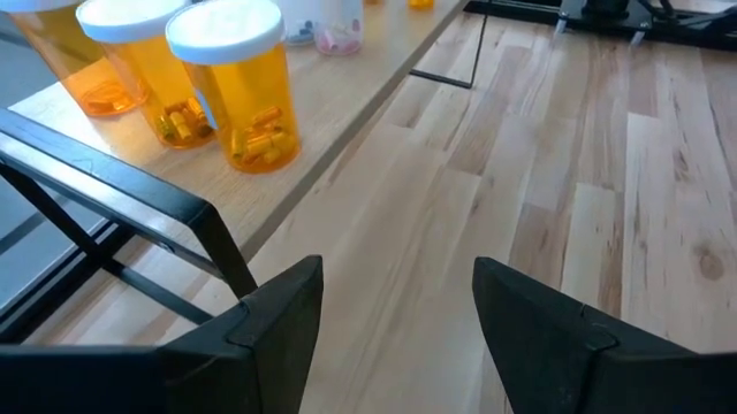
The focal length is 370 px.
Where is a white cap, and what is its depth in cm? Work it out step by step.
Location: (223, 30)
Opposite edges: (166, 32), (283, 32)
Size in the image = 283 - 166 = 117 px
True size ≈ 4.3 cm
Distance = focal length * true size / size in the image = 370 * 4.3 / 117 = 13.6 cm
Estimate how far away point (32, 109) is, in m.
0.222
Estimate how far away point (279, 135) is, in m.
0.175
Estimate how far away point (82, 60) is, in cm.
19.2
